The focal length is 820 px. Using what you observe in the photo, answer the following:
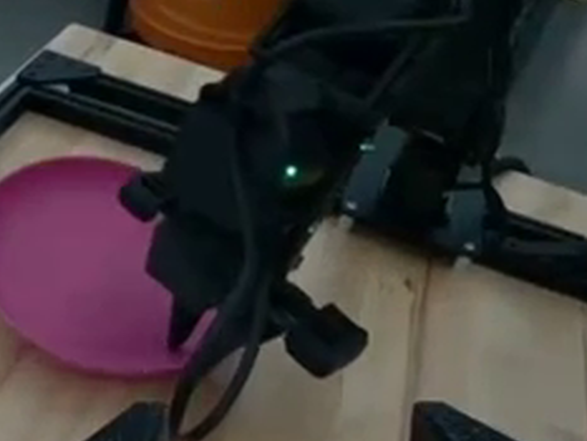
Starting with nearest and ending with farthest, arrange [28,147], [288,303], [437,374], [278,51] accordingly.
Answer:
1. [278,51]
2. [288,303]
3. [437,374]
4. [28,147]

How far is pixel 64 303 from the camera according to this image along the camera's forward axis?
563 millimetres

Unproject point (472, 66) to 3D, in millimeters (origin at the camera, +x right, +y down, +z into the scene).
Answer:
(130, -111, 626)

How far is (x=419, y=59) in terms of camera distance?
426 mm

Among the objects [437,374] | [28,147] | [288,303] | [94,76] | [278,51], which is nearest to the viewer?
[278,51]

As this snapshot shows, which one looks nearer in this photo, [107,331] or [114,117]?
[107,331]

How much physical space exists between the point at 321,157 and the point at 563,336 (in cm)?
36.5

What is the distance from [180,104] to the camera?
2.587ft

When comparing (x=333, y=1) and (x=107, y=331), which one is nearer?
(x=333, y=1)

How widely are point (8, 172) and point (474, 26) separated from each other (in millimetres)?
381

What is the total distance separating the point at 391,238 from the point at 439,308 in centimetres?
8.6

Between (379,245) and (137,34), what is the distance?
198.5 cm

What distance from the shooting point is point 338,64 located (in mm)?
427

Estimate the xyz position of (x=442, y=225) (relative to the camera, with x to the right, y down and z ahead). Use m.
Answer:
(0.127, 0.006, 0.723)

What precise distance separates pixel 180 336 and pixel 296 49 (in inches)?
8.45

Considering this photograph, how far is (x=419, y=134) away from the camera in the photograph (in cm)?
69.2

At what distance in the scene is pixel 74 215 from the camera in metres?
0.63

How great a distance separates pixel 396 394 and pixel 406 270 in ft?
0.48

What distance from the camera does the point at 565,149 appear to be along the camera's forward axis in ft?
9.46

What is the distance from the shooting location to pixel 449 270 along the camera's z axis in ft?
2.36

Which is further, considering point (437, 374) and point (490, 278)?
point (490, 278)

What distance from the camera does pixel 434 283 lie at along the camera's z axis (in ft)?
2.29

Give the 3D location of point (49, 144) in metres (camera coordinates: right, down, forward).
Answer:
(-0.215, -0.066, 0.711)
